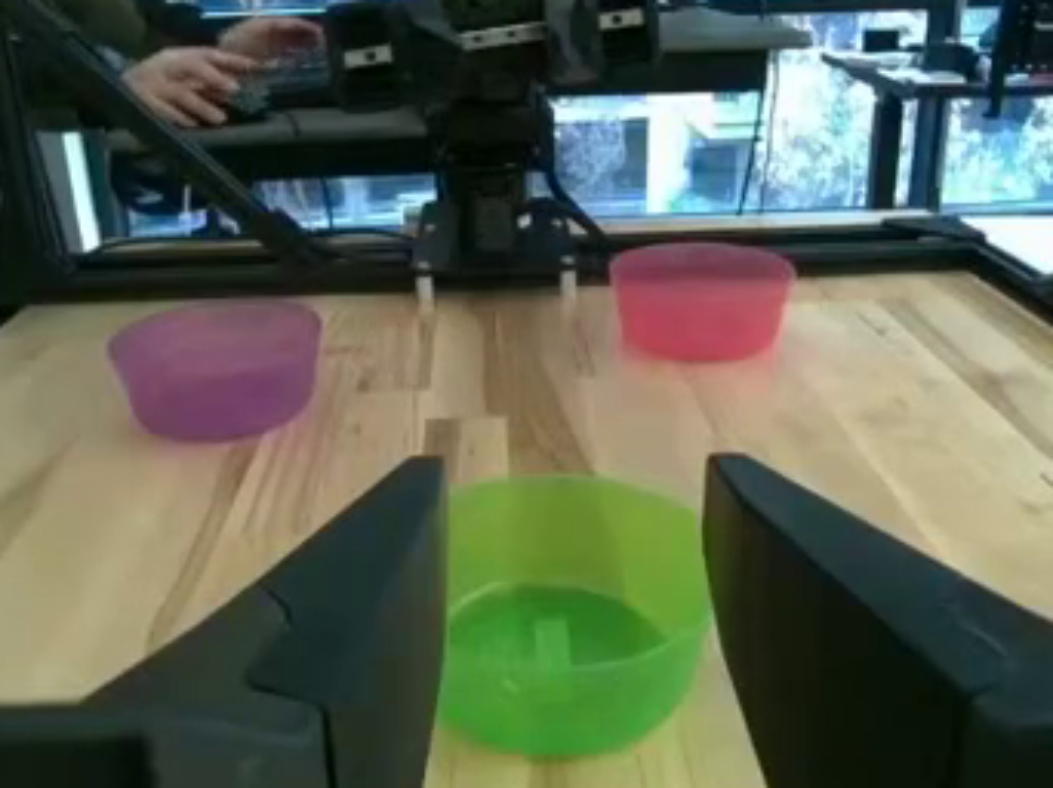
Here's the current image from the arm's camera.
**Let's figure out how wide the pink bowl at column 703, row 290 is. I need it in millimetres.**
I'd estimate 101 millimetres.

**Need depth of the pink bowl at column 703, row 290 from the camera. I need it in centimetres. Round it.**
Roughly 62 centimetres from the viewpoint.

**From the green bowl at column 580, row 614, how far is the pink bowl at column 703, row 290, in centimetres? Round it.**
Straight line: 29 centimetres.

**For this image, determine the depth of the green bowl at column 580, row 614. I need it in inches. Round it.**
About 15 inches.

